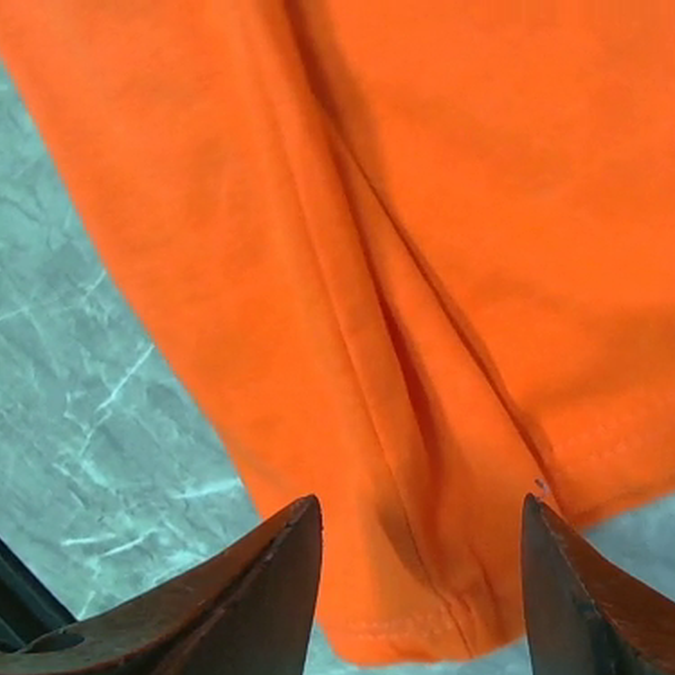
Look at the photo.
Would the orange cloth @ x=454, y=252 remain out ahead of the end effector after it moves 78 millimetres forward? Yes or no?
no
